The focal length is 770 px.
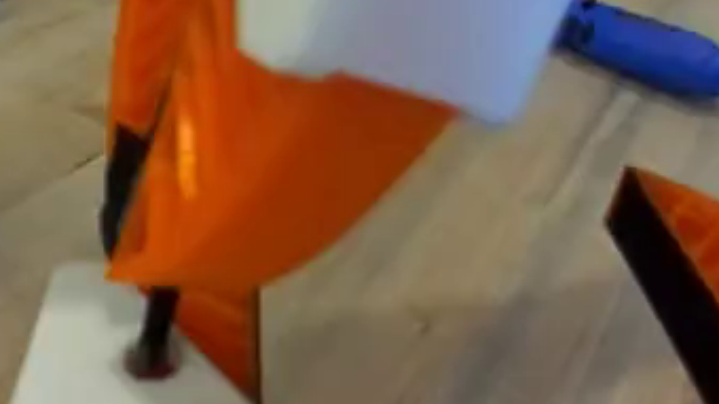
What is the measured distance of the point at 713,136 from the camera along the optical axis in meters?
0.583

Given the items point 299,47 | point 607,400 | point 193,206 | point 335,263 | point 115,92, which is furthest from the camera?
point 335,263

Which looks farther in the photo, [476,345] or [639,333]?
[639,333]

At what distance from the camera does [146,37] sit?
0.155 m

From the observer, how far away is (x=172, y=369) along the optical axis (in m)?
0.127

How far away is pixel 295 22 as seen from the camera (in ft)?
0.299

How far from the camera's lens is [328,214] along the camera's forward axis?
0.119 m

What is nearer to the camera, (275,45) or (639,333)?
(275,45)

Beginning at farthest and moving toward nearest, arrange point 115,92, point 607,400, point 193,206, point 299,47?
1. point 607,400
2. point 115,92
3. point 193,206
4. point 299,47

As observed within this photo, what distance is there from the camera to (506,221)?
0.463 m

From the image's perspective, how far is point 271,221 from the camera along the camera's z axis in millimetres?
118

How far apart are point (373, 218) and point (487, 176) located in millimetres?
91

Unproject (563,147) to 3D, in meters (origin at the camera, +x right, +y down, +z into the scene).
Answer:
(0.133, -0.037, 0.535)

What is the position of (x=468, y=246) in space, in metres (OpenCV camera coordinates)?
(0.059, 0.024, 0.439)

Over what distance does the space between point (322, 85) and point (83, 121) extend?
1.298 ft

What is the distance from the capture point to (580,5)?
63.1cm

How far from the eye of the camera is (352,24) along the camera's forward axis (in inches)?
3.58

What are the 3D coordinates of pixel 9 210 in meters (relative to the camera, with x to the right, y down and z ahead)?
(-0.184, 0.005, 0.385)

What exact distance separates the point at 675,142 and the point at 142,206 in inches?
19.81

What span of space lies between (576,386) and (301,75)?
0.318 meters

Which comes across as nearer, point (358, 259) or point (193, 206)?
point (193, 206)

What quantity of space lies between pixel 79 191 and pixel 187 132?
0.310 meters

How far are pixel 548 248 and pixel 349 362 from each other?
0.493 feet
